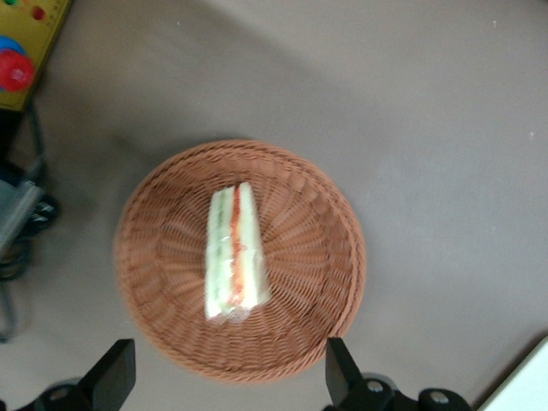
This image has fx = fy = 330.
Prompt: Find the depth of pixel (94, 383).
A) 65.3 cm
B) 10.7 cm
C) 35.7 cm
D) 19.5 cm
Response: B

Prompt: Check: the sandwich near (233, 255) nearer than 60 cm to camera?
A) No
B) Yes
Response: B

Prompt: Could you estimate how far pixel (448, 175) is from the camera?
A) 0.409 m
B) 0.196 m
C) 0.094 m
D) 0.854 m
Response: A

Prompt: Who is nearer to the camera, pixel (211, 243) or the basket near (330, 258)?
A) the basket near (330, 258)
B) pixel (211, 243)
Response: B

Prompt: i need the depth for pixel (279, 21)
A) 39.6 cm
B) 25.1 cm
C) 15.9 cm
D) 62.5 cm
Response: A

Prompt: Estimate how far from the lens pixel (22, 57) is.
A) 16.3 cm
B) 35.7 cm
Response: B

